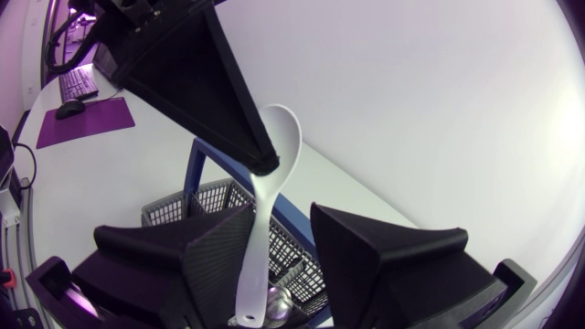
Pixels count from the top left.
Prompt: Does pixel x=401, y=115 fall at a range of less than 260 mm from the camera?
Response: No.

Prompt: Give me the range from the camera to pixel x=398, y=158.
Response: ~606 mm.

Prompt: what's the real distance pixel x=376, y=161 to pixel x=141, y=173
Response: ~686 mm.

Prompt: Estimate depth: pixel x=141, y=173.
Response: ~379 mm.

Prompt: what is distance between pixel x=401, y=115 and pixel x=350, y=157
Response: ~236 mm.

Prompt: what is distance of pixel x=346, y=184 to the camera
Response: ~653 mm.

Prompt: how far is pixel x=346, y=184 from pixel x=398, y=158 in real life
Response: ~195 mm.

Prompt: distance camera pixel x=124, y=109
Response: ~545 mm.

